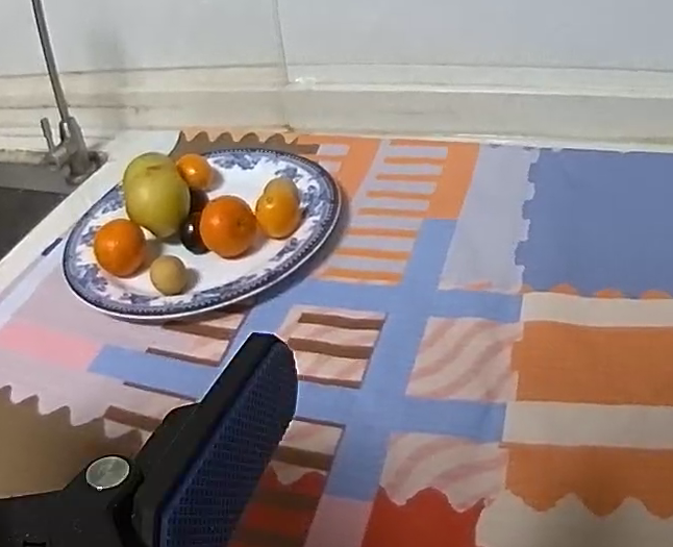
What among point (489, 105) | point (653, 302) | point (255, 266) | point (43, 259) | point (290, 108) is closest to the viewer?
point (653, 302)

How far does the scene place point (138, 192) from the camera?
45.0 centimetres

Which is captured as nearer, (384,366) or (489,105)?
(384,366)

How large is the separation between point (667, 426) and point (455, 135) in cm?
34.6

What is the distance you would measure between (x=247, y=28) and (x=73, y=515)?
1.866ft

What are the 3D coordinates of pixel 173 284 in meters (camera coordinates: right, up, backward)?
(-0.109, -0.010, -0.419)

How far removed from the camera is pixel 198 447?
9.0cm

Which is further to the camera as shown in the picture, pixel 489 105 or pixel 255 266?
pixel 489 105

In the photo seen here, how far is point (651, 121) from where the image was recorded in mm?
485

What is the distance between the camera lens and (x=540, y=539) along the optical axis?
0.250 metres

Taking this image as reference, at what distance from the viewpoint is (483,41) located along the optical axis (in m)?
0.510

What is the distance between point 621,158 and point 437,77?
0.179 meters

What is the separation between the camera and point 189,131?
2.056ft

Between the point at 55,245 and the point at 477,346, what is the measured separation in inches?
14.16

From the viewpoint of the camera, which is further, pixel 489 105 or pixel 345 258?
pixel 489 105

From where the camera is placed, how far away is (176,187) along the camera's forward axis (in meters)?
0.454

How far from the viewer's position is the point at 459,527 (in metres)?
0.264

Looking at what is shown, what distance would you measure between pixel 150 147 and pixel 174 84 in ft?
0.228

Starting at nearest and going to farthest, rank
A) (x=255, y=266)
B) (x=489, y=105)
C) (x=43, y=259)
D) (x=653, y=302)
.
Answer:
(x=653, y=302) → (x=255, y=266) → (x=43, y=259) → (x=489, y=105)

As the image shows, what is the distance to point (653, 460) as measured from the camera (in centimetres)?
26.5

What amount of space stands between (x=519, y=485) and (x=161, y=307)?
0.238m

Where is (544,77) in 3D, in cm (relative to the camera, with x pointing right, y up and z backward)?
(17.6, 16.8, -51.1)

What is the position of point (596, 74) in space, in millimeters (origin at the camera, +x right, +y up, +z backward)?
(218, 168, -493)
